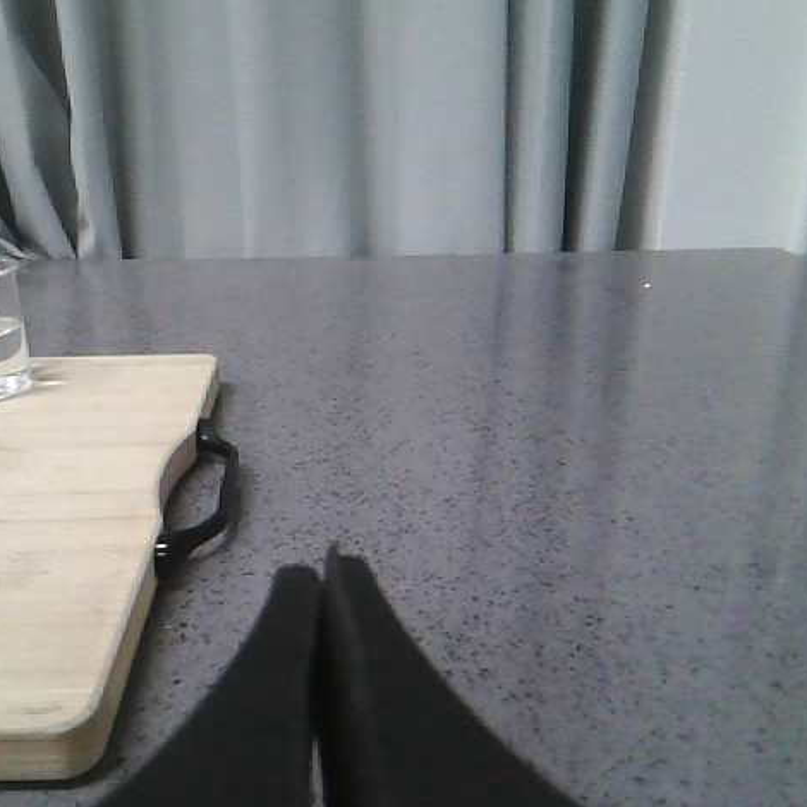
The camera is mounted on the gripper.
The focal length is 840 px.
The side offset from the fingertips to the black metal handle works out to 51 millimeters to the left.
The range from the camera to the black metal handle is 290 millimeters.
